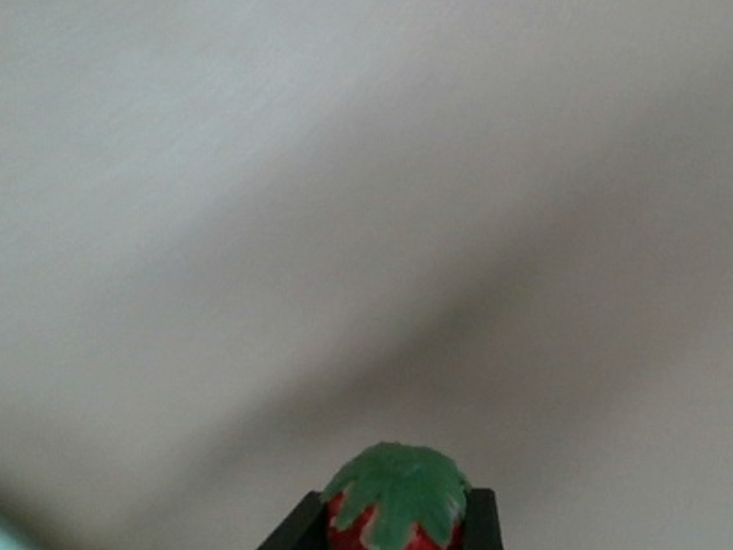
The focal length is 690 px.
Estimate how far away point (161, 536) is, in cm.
24.6
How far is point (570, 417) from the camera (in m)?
0.26
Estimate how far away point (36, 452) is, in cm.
23.5
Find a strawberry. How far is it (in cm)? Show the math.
Pixel: (397, 499)
Opposite edges: (327, 515), (463, 530)
Apparent size = sqrt((463 - 327)^2 + (530 - 515)^2) = 137 px
Actual size ≈ 2.9 cm
Distance from the camera = focal length * actual size / apparent size = 690 * 2.9 / 137 = 14.6 cm
